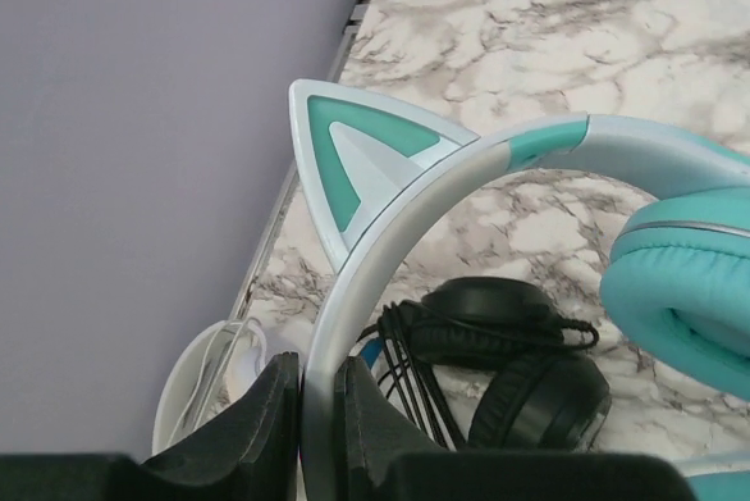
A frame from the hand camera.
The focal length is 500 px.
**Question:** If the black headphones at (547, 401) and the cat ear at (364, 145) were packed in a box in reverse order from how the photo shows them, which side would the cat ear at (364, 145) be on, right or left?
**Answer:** Right.

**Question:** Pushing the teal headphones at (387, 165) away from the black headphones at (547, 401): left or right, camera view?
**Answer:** Left.

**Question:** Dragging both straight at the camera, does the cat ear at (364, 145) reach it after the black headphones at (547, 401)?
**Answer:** No.

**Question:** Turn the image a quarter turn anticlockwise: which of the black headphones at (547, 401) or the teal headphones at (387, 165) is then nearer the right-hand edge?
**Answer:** The black headphones.

